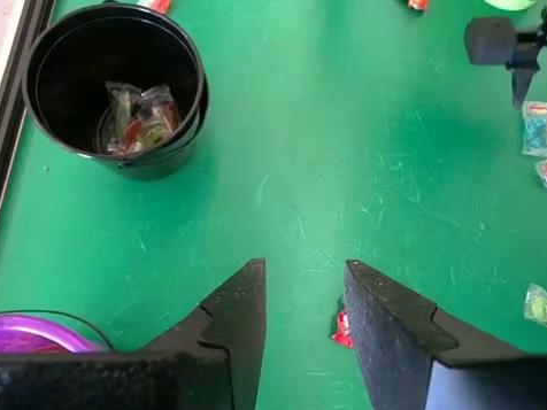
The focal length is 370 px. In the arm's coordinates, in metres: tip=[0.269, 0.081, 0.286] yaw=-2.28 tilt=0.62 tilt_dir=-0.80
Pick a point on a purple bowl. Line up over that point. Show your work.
Purple bowl: at (2, 333)
Where the gripper would land: (267, 303)
Error right in the image ≈ -0.182 m
Error up in the image ≈ -0.023 m
Image right, in the arm's axes = (cos(yaw), sin(yaw)) = (cos(-2.28), sin(-2.28)) = (-0.651, -0.759)
Image up, in the arm's axes = (-sin(yaw), cos(yaw)) = (0.759, -0.651)
Move = error right * image right + error up * image up = -0.182 * (-0.651, -0.759) + (-0.023) * (0.759, -0.651) = (0.101, 0.153) m
Goal = tip + move = (0.269, 0.081) + (0.101, 0.153) = (0.370, 0.234) m
Distance to move = sqrt(0.101^2 + 0.153^2) = 0.183 m
Lined up to begin with (within 0.02 m)? 0.183 >= 0.02, so no
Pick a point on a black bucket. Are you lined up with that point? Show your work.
Black bucket: at (115, 41)
Where the gripper would land: (267, 303)
Error right in the image ≈ -0.150 m
Error up in the image ≈ 0.242 m
Image right, in the arm's axes = (cos(yaw), sin(yaw)) = (cos(-2.28), sin(-2.28)) = (-0.651, -0.759)
Image up, in the arm's axes = (-sin(yaw), cos(yaw)) = (0.759, -0.651)
Move = error right * image right + error up * image up = -0.150 * (-0.651, -0.759) + 0.242 * (0.759, -0.651) = (0.281, -0.044) m
Goal = tip + move = (0.269, 0.081) + (0.281, -0.044) = (0.550, 0.037) m
Distance to move = sqrt(0.281^2 + (-0.044)^2) = 0.284 m
Lined up (within 0.02 m)? 0.284 >= 0.02, so no
